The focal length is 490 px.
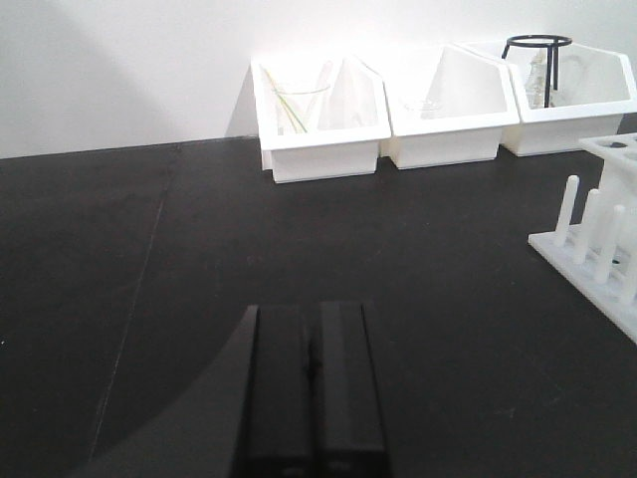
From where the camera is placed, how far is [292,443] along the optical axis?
2.96 inches

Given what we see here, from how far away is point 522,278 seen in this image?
1.349 feet

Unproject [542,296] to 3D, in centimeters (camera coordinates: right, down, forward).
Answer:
(18.9, 6.4, 38.9)

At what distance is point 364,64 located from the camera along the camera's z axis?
69.2cm

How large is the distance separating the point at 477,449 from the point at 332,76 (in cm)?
59.8

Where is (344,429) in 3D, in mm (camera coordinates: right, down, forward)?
(6, 33, 76)

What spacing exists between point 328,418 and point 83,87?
769mm

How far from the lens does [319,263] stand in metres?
0.451

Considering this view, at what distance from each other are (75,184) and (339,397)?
652 millimetres

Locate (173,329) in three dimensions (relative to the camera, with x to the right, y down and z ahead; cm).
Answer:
(-10.2, 8.8, 38.2)

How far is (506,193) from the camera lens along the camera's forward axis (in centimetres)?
55.1

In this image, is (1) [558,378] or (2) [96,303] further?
(2) [96,303]

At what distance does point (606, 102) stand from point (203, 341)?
59.9 centimetres

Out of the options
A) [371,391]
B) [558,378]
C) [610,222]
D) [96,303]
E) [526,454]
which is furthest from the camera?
[96,303]

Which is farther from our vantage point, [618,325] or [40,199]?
[40,199]

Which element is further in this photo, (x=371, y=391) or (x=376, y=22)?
(x=376, y=22)

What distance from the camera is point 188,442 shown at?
0.228 feet

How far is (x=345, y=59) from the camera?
74.7cm

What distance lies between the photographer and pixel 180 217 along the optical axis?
55.0 cm

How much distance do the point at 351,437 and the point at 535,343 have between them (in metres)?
0.318

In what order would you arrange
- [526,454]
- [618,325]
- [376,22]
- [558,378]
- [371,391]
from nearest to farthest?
[371,391], [526,454], [558,378], [618,325], [376,22]

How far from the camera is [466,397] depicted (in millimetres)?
308

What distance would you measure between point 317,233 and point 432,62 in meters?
0.425
